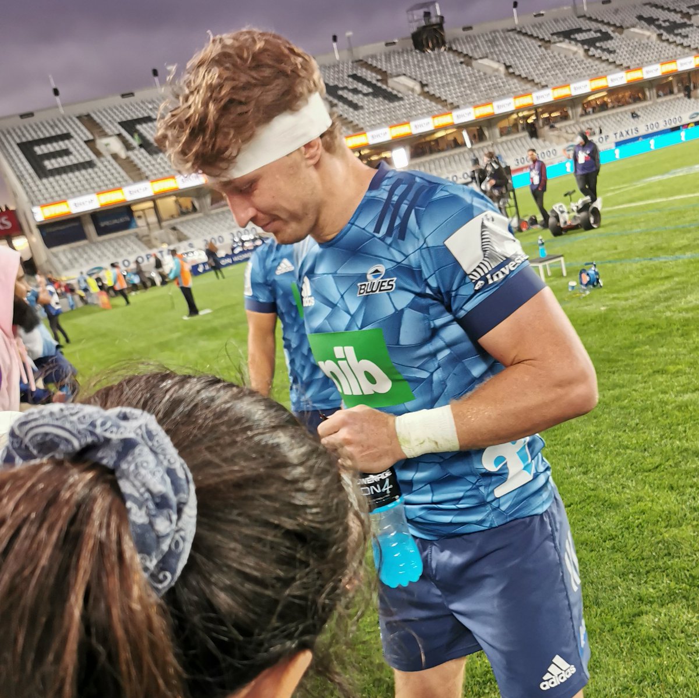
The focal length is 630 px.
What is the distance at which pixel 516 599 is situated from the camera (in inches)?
67.5

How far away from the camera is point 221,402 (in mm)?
985

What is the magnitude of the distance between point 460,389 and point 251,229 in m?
30.2

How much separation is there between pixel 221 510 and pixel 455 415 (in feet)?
3.01

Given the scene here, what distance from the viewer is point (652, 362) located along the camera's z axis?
18.8ft

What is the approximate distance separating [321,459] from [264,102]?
1.05 metres

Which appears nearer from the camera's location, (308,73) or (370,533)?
(370,533)

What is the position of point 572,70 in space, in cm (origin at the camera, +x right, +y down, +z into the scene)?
(1540, -1919, 4338)

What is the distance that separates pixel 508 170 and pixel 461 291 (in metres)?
15.6

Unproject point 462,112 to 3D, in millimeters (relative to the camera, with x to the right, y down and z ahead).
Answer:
(7075, -14844, 39500)

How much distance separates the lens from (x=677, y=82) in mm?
46250

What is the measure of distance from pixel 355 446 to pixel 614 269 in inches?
337

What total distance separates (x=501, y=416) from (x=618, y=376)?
14.8 ft

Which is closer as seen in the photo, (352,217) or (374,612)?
(374,612)

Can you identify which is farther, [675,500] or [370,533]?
[675,500]

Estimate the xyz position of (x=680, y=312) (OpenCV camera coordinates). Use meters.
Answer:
(3.49, -0.38, 6.65)

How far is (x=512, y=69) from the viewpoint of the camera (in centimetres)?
4459

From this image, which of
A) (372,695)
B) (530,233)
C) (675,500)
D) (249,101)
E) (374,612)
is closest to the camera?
(374,612)

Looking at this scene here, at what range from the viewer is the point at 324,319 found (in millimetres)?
1882

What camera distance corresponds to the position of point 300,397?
134 inches

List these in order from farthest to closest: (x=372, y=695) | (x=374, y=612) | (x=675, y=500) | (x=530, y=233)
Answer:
1. (x=530, y=233)
2. (x=675, y=500)
3. (x=372, y=695)
4. (x=374, y=612)

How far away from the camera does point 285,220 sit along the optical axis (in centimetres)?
183

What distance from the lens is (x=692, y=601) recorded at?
9.54 feet
